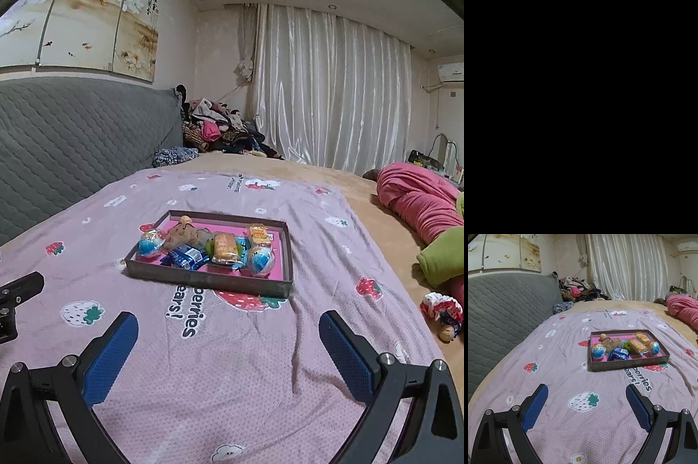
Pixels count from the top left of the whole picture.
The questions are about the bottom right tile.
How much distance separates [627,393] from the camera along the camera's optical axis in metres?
0.108

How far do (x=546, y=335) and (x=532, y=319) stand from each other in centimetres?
35.9

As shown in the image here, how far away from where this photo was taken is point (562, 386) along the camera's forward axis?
1.001ft

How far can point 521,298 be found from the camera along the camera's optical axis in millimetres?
721

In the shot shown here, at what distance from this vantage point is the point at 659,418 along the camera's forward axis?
0.166ft

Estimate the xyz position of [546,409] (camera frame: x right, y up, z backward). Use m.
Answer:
(-0.097, -0.154, -0.242)

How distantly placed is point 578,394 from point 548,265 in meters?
2.344

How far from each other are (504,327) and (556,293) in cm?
107.9

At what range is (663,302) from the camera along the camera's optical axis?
50.78 inches

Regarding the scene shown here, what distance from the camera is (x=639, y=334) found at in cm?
47.1

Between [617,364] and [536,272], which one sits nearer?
[617,364]

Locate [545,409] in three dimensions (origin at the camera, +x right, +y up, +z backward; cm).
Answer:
(-9.8, -15.4, -24.1)

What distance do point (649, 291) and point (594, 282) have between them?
1.490 metres

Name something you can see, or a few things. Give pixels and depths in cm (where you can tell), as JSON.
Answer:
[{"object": "orange-wrapped cake", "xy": [637, 345], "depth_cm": 36.8}, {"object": "pink floor", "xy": [631, 357]}, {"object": "mauve strawberry-print blanket", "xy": [558, 358], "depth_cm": 43.1}]

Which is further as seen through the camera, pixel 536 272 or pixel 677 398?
pixel 536 272

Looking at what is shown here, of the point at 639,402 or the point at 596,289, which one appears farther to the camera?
the point at 596,289

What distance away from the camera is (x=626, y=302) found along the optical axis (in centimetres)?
137.6

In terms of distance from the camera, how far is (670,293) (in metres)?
2.030
